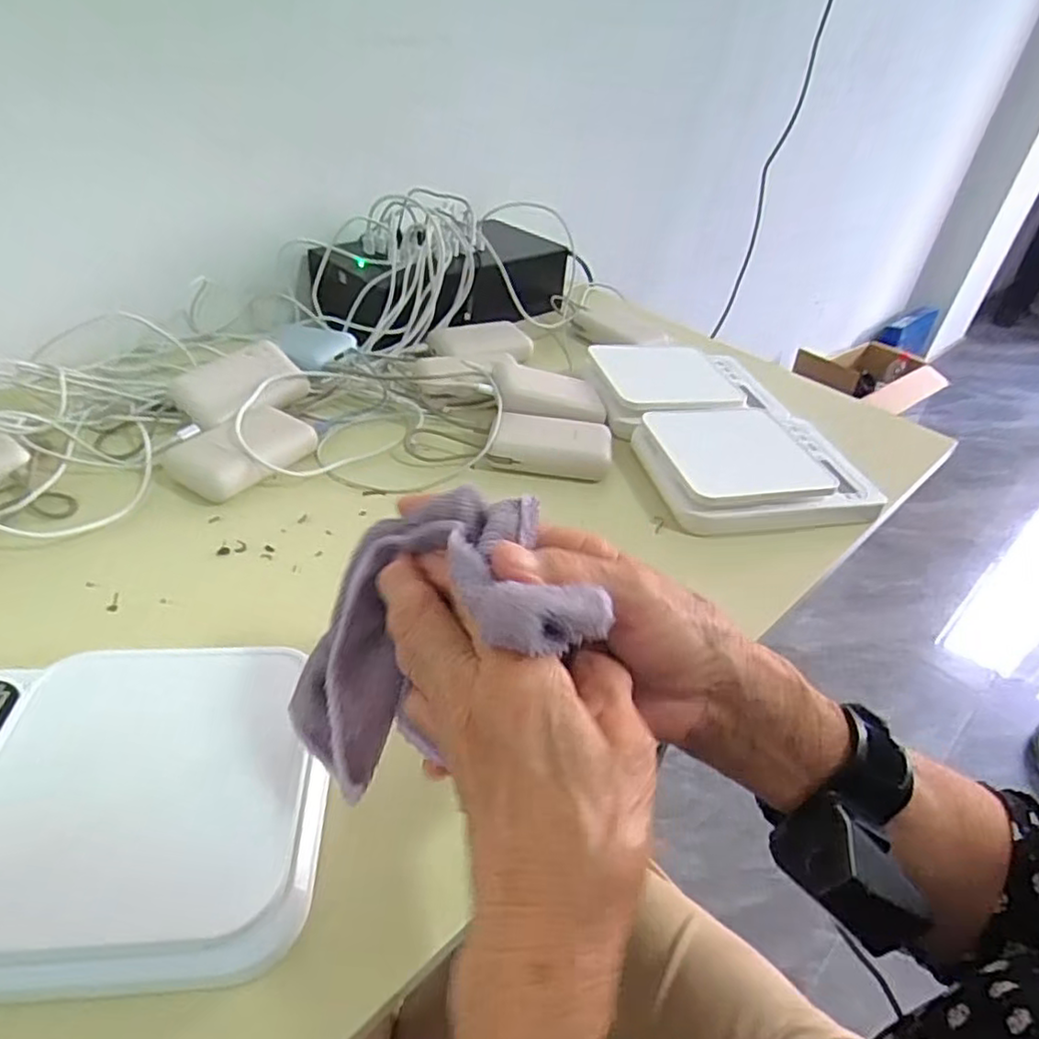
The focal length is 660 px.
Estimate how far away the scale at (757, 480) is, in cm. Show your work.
Opposite edges: (631, 439), (884, 504)
Physical size: about 22.0 cm
Apparent size = sqrt((884 - 631)^2 + (504 - 439)^2) = 261 px
Distance = focal length * physical size / apparent size = 660 * 22.0 / 261 = 55.6 cm
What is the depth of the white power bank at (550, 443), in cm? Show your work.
Opposite edges: (492, 440), (611, 456)
Physical size: about 10.2 cm
Apparent size = sqrt((611 - 492)^2 + (456 - 440)^2) = 120 px
Distance = focal length * physical size / apparent size = 660 * 10.2 / 120 = 56.1 cm
